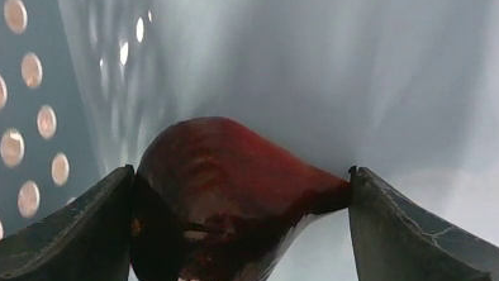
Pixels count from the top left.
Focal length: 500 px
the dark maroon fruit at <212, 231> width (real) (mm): 50
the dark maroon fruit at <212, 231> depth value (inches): 4
